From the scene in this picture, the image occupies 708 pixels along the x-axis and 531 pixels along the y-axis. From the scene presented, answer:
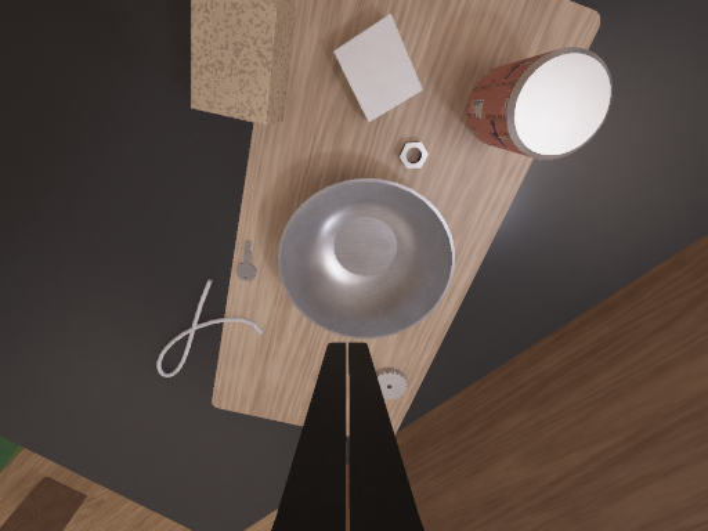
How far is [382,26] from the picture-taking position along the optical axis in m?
0.287

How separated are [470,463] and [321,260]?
56.2cm

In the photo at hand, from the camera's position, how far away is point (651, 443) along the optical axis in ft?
1.625

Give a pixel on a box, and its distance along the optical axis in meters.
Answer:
(378, 68), 0.300 meters

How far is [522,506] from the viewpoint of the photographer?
563 mm

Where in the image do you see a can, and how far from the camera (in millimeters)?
[542, 104], 240 millimeters

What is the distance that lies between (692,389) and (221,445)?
0.741m

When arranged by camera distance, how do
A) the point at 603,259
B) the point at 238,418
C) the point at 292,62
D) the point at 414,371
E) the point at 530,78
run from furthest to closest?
the point at 238,418
the point at 414,371
the point at 603,259
the point at 292,62
the point at 530,78

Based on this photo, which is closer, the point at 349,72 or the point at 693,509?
the point at 349,72

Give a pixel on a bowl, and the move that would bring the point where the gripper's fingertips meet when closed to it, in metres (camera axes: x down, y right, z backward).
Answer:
[367, 259], offset (-0.033, 0.018, -0.305)

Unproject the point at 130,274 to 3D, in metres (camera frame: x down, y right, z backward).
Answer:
(0.011, -0.286, -0.430)

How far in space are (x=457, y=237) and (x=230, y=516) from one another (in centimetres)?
68.3

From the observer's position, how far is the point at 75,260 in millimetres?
423

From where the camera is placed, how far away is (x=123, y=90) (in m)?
0.340

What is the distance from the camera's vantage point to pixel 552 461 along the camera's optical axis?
575mm

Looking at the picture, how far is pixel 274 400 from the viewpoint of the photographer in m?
0.518

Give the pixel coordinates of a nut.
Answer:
(421, 156)

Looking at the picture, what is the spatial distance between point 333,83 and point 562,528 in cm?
68.7

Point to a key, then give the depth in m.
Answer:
(246,266), 0.418 m

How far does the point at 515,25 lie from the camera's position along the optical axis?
1.022ft

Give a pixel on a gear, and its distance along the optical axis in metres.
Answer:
(392, 383), 0.485 metres

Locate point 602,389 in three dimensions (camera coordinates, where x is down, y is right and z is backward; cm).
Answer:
(21.9, 43.8, -59.4)

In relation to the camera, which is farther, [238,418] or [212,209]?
[238,418]
